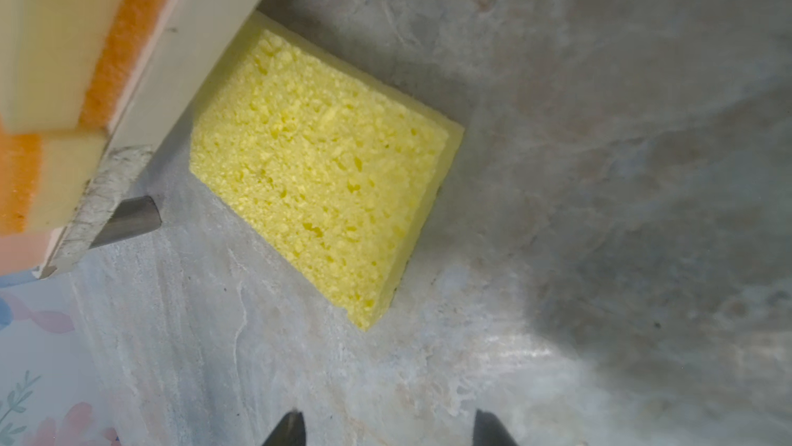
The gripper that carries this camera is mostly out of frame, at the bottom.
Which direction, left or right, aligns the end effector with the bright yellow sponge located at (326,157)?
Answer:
Looks like left.
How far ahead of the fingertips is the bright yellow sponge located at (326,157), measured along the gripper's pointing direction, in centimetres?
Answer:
6.1 centimetres or so.
